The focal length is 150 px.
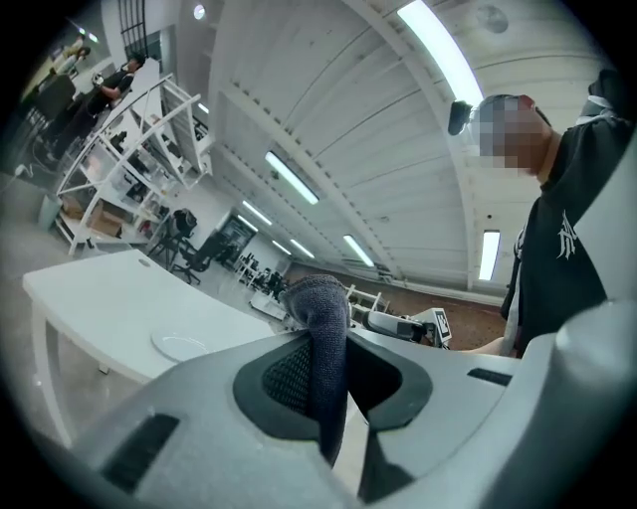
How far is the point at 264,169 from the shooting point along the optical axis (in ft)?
10.928

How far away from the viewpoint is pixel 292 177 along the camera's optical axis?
8.190 feet

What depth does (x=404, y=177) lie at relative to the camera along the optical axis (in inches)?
72.48

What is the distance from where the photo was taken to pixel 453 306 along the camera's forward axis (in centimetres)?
300.2

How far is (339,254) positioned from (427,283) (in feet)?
10.074

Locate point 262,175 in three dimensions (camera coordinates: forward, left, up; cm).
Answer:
(362.8, 164.2, 213.6)

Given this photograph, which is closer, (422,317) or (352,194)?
(422,317)

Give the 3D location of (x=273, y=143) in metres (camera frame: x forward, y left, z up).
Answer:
(2.442, 0.964, 2.140)

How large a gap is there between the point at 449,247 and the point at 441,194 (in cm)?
123.4

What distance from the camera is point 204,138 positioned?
2.338 m

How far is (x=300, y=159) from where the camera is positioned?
7.506ft

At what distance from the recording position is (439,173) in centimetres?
148.2

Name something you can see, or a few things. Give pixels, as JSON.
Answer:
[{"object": "plate", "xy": [181, 345]}, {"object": "cloth", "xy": [321, 308]}, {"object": "table", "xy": [91, 288]}]

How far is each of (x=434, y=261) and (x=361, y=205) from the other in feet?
7.040

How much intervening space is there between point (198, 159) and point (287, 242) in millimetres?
3952

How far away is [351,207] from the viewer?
301.6 centimetres

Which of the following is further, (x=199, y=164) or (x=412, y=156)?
(x=199, y=164)

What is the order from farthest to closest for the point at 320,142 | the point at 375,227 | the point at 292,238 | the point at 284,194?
the point at 292,238, the point at 284,194, the point at 375,227, the point at 320,142
